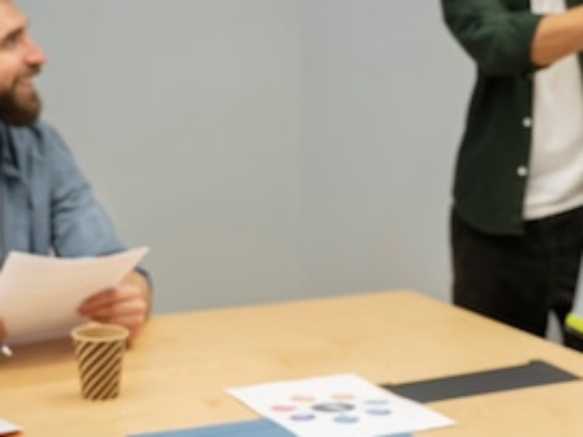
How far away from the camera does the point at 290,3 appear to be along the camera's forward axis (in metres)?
4.54

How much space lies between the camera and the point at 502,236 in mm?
2996

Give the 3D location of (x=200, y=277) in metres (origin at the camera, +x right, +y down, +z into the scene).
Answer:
(-0.30, 0.19, 4.53)

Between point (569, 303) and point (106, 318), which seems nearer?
point (106, 318)

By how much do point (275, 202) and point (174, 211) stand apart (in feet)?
1.23

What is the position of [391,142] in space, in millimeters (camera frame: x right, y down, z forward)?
(305, -233, 4177)

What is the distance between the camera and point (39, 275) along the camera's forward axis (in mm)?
2163

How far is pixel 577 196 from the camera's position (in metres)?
2.93

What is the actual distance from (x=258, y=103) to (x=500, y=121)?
169 cm

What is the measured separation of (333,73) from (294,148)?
12.7 inches

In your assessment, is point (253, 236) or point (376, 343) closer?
point (376, 343)

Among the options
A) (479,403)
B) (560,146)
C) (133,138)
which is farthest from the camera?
(133,138)

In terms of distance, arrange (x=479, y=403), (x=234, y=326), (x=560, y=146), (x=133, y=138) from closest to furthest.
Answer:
(x=479, y=403) → (x=234, y=326) → (x=560, y=146) → (x=133, y=138)

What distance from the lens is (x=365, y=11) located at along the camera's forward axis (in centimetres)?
425

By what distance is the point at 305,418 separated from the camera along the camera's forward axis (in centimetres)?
195

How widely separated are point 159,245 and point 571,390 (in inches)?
99.0

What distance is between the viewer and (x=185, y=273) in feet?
14.8

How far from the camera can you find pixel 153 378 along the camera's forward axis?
2157 millimetres

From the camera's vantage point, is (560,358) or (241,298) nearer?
(560,358)

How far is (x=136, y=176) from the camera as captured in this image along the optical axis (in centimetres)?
435

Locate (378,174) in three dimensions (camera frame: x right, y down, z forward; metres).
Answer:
(0.27, -0.14, 4.27)

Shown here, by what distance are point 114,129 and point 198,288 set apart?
609 mm

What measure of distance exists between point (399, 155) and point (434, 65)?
337 millimetres
